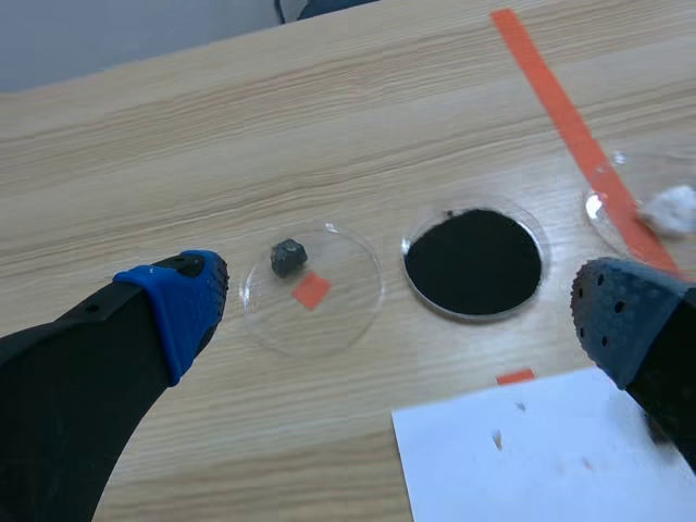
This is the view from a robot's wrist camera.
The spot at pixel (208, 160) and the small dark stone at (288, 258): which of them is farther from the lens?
The more distant is the spot at pixel (208, 160).
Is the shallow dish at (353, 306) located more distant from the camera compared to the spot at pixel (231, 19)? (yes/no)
No.
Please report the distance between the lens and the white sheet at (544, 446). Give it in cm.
It's about 21.7 cm away.
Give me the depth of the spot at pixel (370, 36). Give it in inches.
Roughly 16.0 in from the viewpoint.
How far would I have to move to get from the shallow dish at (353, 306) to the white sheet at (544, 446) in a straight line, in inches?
Roughly 5.1 in.
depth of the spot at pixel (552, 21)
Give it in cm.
Approximately 37.7 cm.
